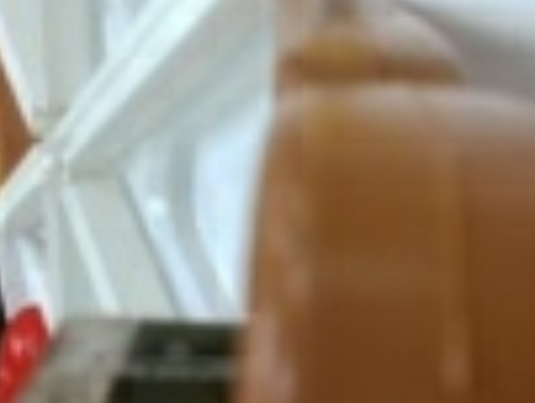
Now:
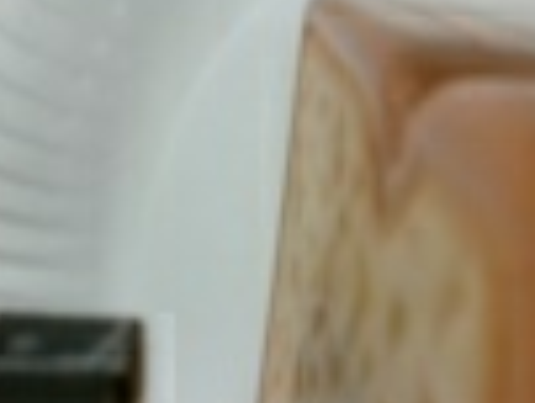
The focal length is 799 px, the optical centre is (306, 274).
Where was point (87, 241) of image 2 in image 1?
out of view
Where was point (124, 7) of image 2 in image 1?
out of view
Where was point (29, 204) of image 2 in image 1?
out of view
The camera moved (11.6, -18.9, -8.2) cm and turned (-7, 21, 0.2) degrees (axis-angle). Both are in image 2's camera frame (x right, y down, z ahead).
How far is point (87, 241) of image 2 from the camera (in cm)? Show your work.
Same point in image 1: out of view, so can't triangulate
Depth ≈ 14.5 cm
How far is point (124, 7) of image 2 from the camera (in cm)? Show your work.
Same point in image 1: out of view, so can't triangulate
Depth ≈ 12.1 cm
